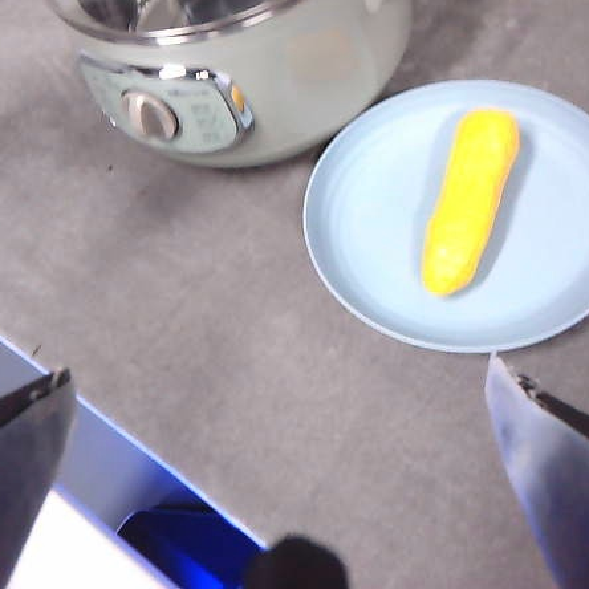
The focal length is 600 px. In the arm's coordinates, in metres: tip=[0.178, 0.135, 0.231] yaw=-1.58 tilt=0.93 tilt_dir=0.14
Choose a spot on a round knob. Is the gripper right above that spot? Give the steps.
Round knob: at (153, 118)
Going straight down, the gripper lands at: (360, 527)
Gap right in the image ≈ -0.112 m
Gap up in the image ≈ 0.230 m
Image right, in the arm's axes = (cos(yaw), sin(yaw)) = (cos(-1.58), sin(-1.58)) = (-0.009, -1.000)
Image up, in the arm's axes = (-sin(yaw), cos(yaw)) = (1.000, -0.009)
Move = gap right * image right + gap up * image up = -0.112 * (-0.009, -1.000) + 0.230 * (1.000, -0.009) = (0.231, 0.110) m
Target = tip + move = (0.178, 0.135) + (0.231, 0.110) = (0.409, 0.245) m
Length of the move = sqrt(0.231^2 + 0.110^2) = 0.256 m
Lined up (within 0.02 m)? 0.256 >= 0.02, so no
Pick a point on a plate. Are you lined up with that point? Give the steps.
Plate: at (560, 250)
Going straight down, the gripper lands at: (360, 527)
Gap right in the image ≈ 0.130 m
Gap up in the image ≈ 0.152 m
Image right, in the arm's axes = (cos(yaw), sin(yaw)) = (cos(-1.58), sin(-1.58)) = (-0.009, -1.000)
Image up, in the arm's axes = (-sin(yaw), cos(yaw)) = (1.000, -0.009)
Move = gap right * image right + gap up * image up = 0.130 * (-0.009, -1.000) + 0.152 * (1.000, -0.009) = (0.151, -0.131) m
Target = tip + move = (0.178, 0.135) + (0.151, -0.131) = (0.329, 0.004) m
Length of the move = sqrt(0.151^2 + (-0.131)^2) = 0.200 m
Lined up (within 0.02 m)? 0.200 >= 0.02, so no
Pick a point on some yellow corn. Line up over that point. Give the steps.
Yellow corn: at (483, 151)
Going straight down, the gripper lands at: (360, 527)
Gap right in the image ≈ 0.089 m
Gap up in the image ≈ 0.205 m
Image right, in the arm's axes = (cos(yaw), sin(yaw)) = (cos(-1.58), sin(-1.58)) = (-0.009, -1.000)
Image up, in the arm's axes = (-sin(yaw), cos(yaw)) = (1.000, -0.009)
Move = gap right * image right + gap up * image up = 0.089 * (-0.009, -1.000) + 0.205 * (1.000, -0.009) = (0.204, -0.091) m
Target = tip + move = (0.178, 0.135) + (0.204, -0.091) = (0.382, 0.044) m
Length of the move = sqrt(0.204^2 + (-0.091)^2) = 0.223 m
Lined up before the move (within 0.02 m)? 0.223 >= 0.02, so no
